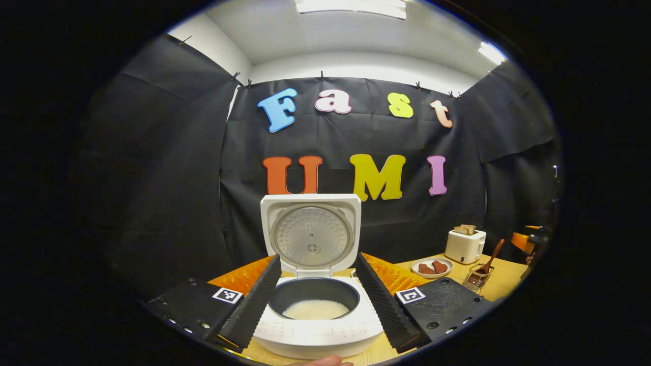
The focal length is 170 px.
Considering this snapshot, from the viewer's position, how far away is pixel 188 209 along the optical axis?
1.912 ft

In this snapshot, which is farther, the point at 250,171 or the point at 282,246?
the point at 250,171

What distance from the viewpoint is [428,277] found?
0.46 meters

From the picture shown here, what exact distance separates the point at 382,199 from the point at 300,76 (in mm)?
1147

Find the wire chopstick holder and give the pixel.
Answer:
(478,276)

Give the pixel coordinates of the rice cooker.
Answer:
(317, 325)

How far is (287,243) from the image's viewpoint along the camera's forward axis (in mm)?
361

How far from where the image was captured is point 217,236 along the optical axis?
71.9cm

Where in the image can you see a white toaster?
(465, 245)

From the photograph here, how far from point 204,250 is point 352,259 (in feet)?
2.52

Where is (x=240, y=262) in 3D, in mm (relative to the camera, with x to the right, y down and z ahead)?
(-512, 531, 792)

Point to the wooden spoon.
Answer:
(492, 256)

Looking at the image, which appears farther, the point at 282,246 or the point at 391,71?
the point at 391,71

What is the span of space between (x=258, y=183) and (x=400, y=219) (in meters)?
0.88

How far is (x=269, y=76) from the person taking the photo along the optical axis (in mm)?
952

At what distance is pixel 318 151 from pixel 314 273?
0.71 metres

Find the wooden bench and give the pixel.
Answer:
(501,279)

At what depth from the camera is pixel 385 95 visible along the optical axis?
932 mm

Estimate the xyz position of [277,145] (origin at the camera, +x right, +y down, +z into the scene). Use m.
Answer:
(-0.274, -0.265, 0.886)

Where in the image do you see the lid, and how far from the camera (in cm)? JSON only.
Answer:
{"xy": [311, 234], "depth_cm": 36.2}

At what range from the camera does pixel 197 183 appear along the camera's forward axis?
2.120 feet

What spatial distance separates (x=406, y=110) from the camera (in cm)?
92.8

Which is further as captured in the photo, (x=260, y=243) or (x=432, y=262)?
(x=260, y=243)
